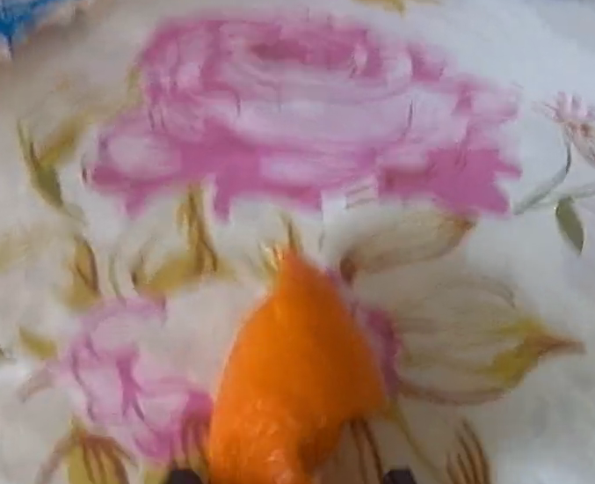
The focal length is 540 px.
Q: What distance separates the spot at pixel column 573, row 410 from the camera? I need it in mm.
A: 141mm
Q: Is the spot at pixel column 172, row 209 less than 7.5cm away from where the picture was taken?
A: no
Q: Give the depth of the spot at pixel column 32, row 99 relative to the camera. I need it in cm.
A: 18.7cm
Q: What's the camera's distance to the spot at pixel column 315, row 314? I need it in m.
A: 0.121m
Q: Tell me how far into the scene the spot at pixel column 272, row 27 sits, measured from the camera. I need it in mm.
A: 233mm
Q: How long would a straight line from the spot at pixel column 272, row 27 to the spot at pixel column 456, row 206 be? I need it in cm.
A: 11.9cm
